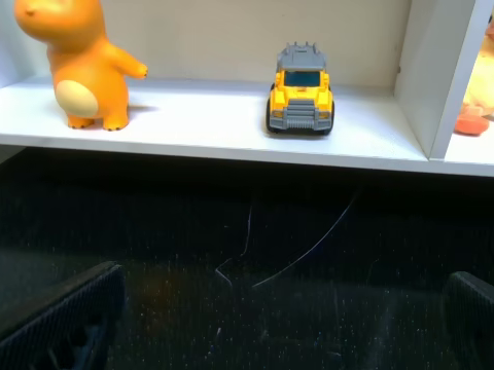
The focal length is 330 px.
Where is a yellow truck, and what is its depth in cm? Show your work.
Position in the image: (300, 103)
Endpoints: (272, 86), (329, 88)
Apparent size = √((329 - 272)² + (88 - 86)²) = 57 px
True size ≈ 5.1 cm
Distance = focal length × true size / apparent size = 330 × 5.1 / 57 = 29.5 cm
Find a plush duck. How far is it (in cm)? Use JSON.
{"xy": [490, 87], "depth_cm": 32.2}
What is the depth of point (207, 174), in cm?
43.7
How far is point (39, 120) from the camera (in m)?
0.36
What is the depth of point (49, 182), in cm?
42.2
